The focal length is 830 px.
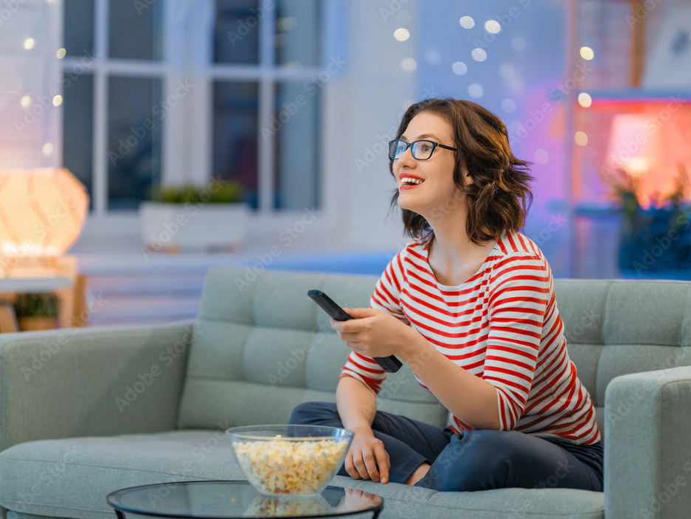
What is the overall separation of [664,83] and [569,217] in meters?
0.56

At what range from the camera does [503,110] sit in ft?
11.2

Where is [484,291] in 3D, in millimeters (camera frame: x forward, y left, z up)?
(1481, -248, -56)

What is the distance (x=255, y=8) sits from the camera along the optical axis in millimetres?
4133

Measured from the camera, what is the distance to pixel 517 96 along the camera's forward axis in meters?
3.36

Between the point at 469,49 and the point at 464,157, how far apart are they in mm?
2135

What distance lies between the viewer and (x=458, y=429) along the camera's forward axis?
1.59 metres

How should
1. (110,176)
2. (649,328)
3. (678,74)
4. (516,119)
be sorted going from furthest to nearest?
(110,176) > (516,119) > (678,74) > (649,328)

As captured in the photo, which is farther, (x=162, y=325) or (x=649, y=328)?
(x=162, y=325)

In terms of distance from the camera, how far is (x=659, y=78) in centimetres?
286

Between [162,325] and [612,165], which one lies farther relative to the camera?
[612,165]

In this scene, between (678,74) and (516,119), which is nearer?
(678,74)

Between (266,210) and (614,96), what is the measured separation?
75.0 inches

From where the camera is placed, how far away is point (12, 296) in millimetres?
2907

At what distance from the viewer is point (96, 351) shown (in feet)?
6.65

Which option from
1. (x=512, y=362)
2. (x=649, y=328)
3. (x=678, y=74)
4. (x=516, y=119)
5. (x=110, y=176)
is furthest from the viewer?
(x=110, y=176)

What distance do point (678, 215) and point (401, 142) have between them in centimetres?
156

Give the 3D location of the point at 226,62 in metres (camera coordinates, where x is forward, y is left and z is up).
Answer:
(4.15, 0.59, 0.98)

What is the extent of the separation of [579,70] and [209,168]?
6.25ft

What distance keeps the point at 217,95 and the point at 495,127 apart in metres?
2.79

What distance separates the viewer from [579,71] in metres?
3.02

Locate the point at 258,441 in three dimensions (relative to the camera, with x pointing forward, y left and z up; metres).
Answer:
(1.18, 0.12, -0.26)

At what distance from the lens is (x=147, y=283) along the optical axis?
11.6ft
